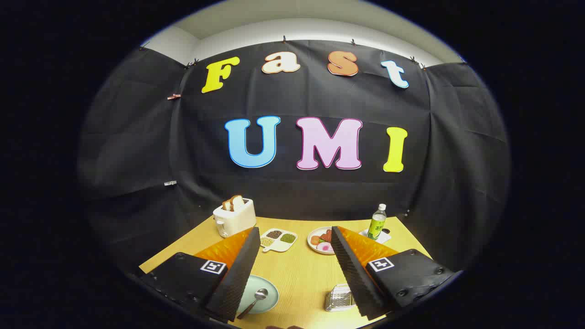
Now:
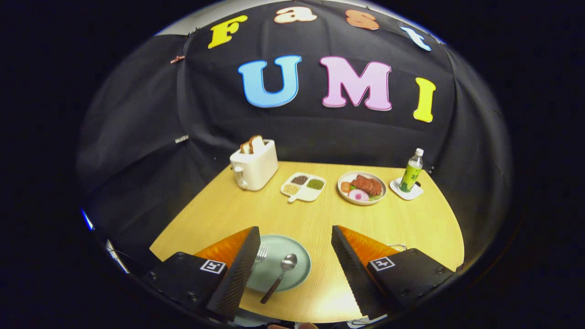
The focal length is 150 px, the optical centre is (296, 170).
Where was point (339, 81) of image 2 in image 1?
[313, 143]
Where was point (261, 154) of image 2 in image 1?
[241, 211]
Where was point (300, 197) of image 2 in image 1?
[273, 248]
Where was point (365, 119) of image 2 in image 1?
[335, 179]
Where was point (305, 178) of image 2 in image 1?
[279, 233]
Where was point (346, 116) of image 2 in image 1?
[318, 177]
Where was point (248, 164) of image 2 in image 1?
[229, 219]
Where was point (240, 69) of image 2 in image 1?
[227, 125]
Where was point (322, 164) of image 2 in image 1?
[295, 220]
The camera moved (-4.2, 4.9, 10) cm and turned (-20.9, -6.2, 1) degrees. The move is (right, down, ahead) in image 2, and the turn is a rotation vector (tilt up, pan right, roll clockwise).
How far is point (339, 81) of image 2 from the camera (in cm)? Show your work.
Same point in image 1: (313, 143)
Lens distortion: too large to triangulate
Depth by eye ~ 56.7 cm
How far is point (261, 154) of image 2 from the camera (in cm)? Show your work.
Same point in image 1: (241, 211)
Lens distortion: too large to triangulate
Depth by eye ~ 58.8 cm
